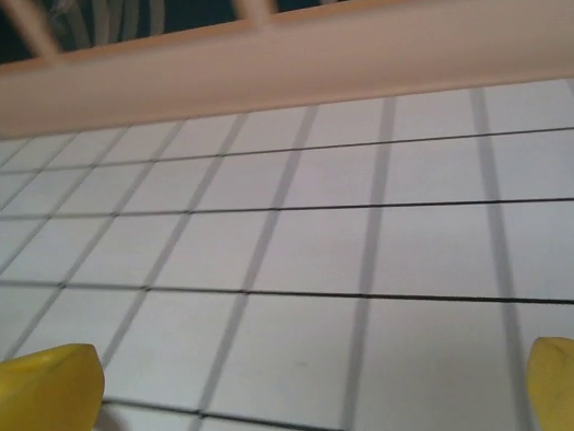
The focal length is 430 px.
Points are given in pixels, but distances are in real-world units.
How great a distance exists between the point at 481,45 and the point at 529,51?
5.4 centimetres

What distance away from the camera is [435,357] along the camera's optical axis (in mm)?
277

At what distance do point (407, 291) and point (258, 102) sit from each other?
1.283ft

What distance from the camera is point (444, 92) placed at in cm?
50.6

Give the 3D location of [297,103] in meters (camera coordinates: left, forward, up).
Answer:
(-0.015, 0.598, 0.156)

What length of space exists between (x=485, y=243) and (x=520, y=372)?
0.11 m

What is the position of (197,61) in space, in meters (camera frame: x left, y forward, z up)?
(0.125, 0.603, 0.215)

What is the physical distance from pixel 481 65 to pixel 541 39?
0.217 feet

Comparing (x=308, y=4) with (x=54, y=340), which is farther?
(x=308, y=4)

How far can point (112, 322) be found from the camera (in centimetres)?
37.7

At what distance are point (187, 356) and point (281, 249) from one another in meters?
0.12

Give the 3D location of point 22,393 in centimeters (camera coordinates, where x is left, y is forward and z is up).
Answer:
(4.4, 7.3, -2.9)

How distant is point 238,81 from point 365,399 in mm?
466

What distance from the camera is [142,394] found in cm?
31.7

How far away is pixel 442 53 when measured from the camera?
0.50m

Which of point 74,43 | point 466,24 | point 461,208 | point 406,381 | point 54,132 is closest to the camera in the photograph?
point 406,381

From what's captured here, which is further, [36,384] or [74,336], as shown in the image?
[74,336]

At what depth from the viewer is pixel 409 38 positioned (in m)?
0.51

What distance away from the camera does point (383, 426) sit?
10.09 inches

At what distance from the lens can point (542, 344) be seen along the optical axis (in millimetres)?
84

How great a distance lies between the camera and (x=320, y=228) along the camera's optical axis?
1.290 ft

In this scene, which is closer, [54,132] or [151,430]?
[151,430]

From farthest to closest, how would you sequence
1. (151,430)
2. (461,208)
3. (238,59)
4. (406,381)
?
(238,59)
(461,208)
(151,430)
(406,381)
